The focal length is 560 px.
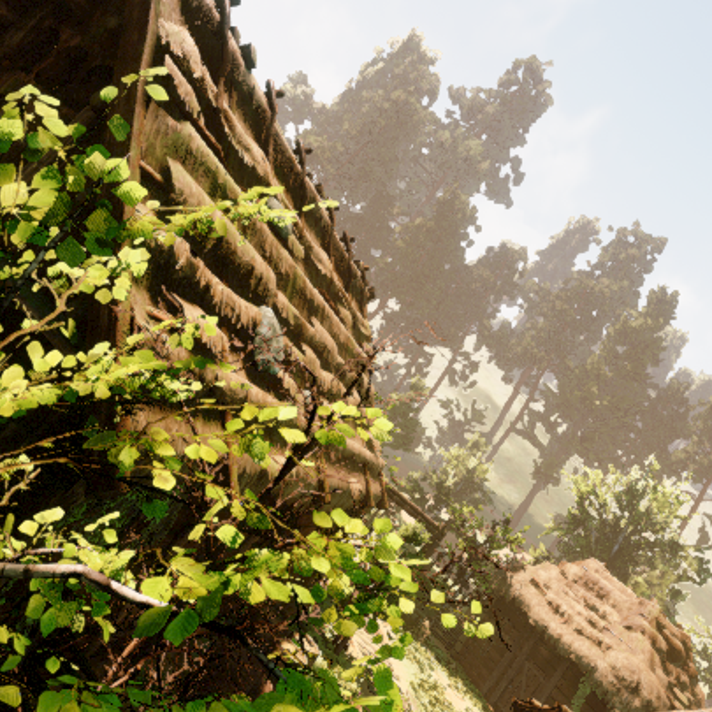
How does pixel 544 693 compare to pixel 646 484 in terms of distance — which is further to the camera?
pixel 646 484

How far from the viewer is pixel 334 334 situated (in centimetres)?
1251

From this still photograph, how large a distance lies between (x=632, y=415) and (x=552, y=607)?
4536 cm

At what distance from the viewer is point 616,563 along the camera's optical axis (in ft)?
114

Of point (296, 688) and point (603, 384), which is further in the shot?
point (603, 384)

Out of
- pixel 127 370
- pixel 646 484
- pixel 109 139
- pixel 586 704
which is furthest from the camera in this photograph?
pixel 646 484

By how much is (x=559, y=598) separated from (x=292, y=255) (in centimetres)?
1847

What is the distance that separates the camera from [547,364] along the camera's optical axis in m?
68.0

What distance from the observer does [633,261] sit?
74.1m

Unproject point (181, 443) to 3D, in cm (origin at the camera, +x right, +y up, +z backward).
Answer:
(-169, -82, -573)

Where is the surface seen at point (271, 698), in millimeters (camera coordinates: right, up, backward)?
(-260, -1062, -1943)

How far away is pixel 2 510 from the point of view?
485 cm

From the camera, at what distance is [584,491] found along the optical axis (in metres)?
33.8

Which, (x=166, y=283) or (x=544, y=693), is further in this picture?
(x=544, y=693)

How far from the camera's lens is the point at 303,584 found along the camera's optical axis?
1450 centimetres

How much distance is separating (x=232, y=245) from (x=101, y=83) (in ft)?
8.45

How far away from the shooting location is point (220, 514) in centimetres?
863

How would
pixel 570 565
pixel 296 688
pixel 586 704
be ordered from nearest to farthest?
pixel 296 688, pixel 586 704, pixel 570 565

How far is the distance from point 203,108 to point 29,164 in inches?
83.9

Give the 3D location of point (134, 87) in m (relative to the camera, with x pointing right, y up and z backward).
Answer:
(-2.27, 2.78, -5.55)

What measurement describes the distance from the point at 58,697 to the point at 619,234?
86.1m

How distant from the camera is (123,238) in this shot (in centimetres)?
241

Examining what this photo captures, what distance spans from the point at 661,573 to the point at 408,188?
57.0 meters
